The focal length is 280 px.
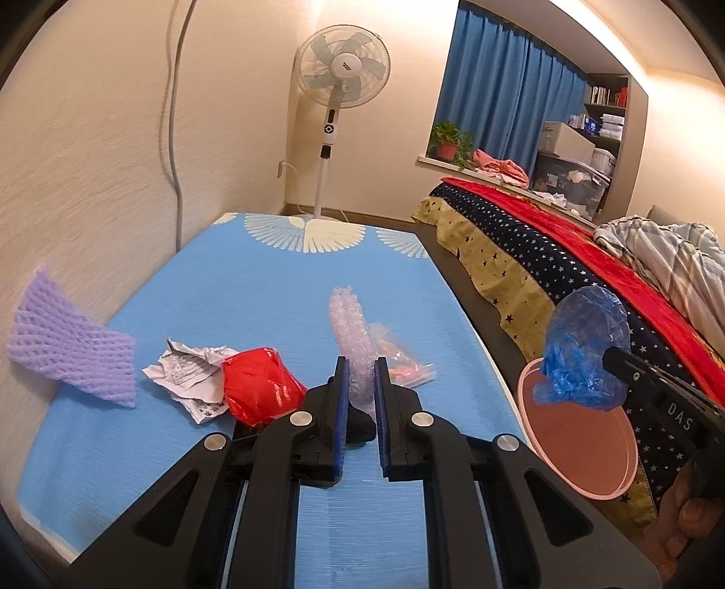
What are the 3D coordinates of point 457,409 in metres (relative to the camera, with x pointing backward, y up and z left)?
(-0.254, -0.114, -0.095)

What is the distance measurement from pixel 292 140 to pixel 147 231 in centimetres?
133.9

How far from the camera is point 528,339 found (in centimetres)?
53.0

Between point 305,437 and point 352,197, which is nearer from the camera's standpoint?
point 305,437

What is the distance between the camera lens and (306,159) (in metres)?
1.441

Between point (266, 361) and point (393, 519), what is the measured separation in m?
0.165

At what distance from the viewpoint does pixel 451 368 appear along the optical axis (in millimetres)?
304

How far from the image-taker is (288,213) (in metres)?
1.505

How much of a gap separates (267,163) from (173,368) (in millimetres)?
965

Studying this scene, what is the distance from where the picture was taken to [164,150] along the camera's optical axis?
28.4 cm

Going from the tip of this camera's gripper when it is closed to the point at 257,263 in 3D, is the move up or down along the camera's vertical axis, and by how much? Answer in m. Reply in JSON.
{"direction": "up", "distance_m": 0.086}

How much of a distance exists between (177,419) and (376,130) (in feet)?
5.285

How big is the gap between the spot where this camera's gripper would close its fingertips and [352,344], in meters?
0.019

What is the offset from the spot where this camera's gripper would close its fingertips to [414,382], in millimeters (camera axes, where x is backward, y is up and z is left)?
(-141, -53, -52)

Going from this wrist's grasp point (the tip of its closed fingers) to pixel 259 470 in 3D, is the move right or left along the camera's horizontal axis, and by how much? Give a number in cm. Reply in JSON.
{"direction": "left", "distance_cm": 2.5}

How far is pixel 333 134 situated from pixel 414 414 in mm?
1406

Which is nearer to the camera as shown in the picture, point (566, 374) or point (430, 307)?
point (566, 374)

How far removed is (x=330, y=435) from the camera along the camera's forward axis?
0.073 meters

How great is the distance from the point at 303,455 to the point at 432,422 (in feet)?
0.126

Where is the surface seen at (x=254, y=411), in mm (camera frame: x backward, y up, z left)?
(-184, -86, 81)

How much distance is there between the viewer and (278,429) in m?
0.072

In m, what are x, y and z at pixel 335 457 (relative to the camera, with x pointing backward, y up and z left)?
(-0.066, -0.044, 0.007)

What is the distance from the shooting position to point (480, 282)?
74.6 cm

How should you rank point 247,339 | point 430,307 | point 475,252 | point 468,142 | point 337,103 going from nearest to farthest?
point 247,339 → point 430,307 → point 475,252 → point 337,103 → point 468,142

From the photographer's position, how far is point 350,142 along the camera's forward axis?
141.0 centimetres

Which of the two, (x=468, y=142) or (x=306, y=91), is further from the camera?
(x=468, y=142)

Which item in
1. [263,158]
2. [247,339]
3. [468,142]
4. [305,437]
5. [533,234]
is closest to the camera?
[305,437]
